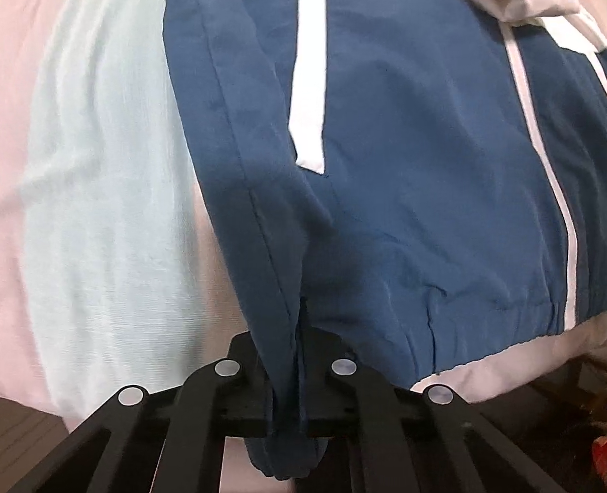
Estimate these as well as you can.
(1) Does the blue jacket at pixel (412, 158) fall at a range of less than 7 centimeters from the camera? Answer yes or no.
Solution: No.
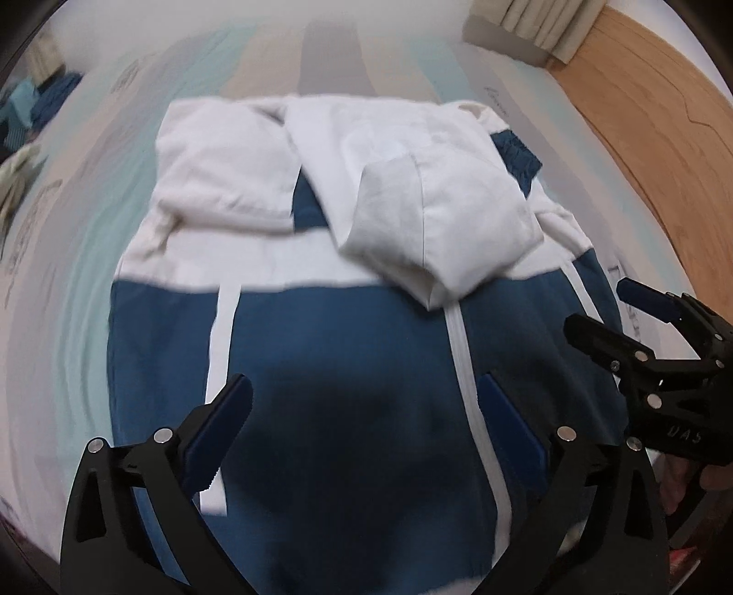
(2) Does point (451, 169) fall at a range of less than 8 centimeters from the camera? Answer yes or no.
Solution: No.
